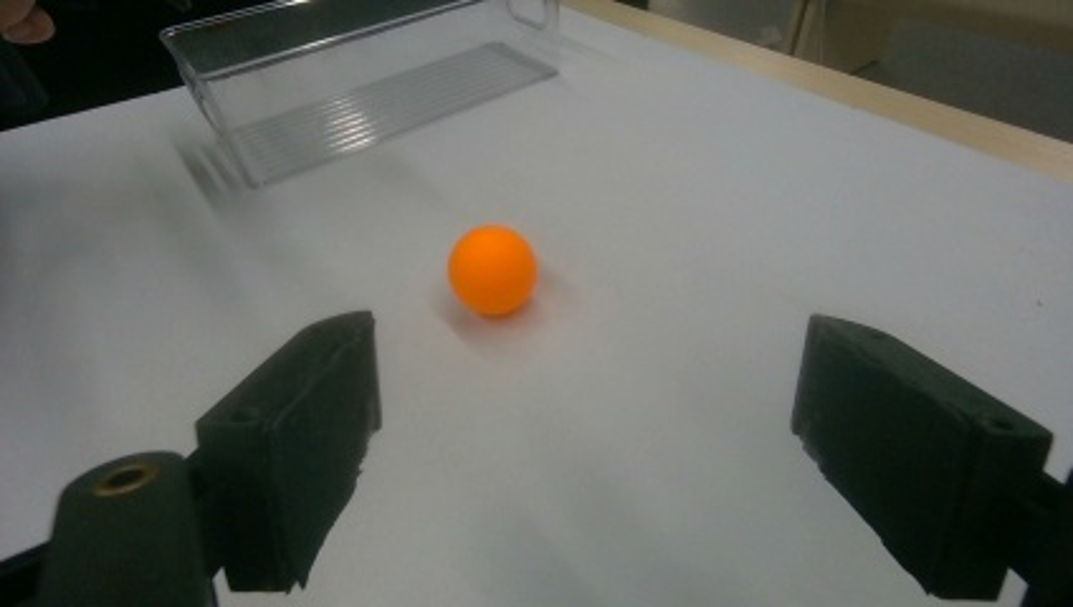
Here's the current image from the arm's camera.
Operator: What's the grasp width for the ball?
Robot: 0.039 metres.
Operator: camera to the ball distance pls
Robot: 0.236 metres.
